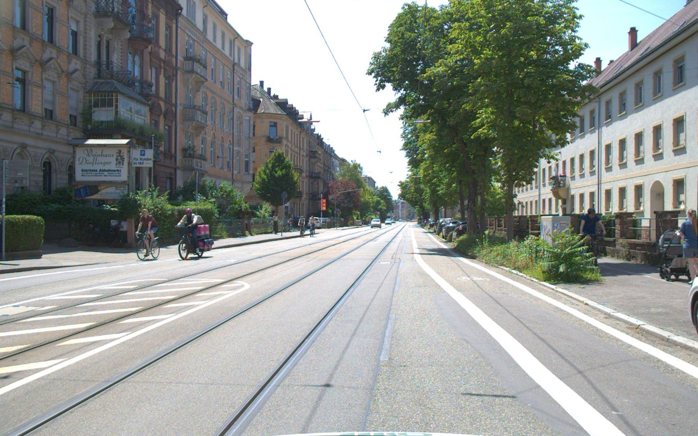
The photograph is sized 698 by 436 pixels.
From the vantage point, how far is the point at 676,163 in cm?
3032

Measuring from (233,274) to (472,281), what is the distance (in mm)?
6216

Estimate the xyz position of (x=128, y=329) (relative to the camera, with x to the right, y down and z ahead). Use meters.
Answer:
(-3.06, 1.49, 7.96)

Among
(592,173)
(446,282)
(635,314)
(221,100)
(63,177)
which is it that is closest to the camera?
(635,314)

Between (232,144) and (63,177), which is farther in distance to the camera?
(232,144)

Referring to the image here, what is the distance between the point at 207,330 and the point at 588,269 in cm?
1046

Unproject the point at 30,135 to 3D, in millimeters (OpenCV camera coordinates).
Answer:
(-15630, -3620, 28270)

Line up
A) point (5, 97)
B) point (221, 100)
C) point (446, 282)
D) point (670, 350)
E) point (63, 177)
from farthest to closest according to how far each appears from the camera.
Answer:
point (221, 100)
point (63, 177)
point (5, 97)
point (446, 282)
point (670, 350)

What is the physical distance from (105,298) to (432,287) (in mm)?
6606

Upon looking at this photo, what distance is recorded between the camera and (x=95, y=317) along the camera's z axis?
897 cm

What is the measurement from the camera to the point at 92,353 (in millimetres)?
6529

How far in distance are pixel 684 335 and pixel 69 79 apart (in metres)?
32.1

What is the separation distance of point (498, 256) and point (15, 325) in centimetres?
1512

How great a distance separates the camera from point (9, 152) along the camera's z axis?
27069 mm

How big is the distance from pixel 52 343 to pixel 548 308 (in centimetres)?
748

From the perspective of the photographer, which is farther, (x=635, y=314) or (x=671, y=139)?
(x=671, y=139)

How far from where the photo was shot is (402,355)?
6456 millimetres

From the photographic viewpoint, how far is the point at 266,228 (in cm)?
5105

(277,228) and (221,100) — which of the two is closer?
(277,228)

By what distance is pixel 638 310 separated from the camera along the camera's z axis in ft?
32.2

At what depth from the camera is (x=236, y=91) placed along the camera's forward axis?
61.7 meters

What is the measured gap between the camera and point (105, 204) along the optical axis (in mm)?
32113

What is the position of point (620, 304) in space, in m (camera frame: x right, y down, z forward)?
(4.69, 1.51, 10.34)
